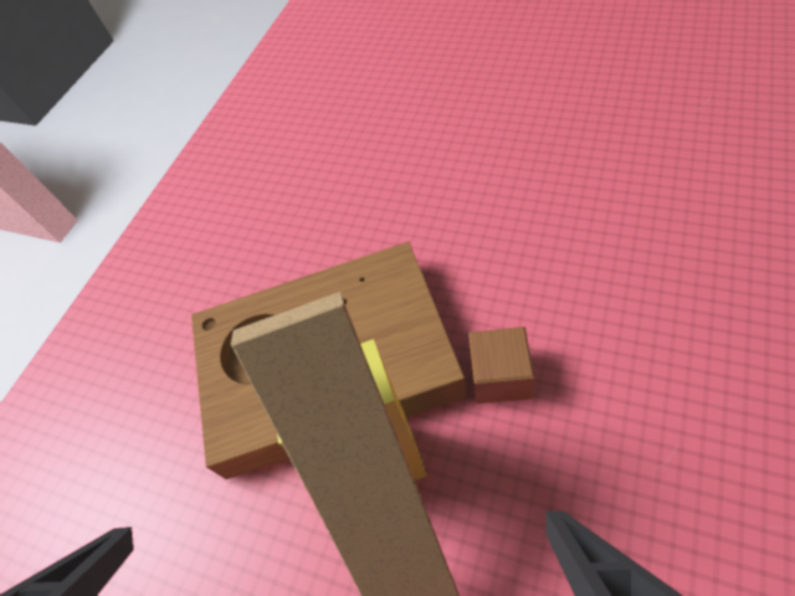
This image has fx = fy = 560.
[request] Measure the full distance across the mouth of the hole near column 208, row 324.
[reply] roughly 10 mm
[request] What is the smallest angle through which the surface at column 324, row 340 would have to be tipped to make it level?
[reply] roughly 59 deg
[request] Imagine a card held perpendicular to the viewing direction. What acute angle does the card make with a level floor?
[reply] roughly 34 deg
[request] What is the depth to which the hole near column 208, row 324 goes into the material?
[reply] roughly 4 mm
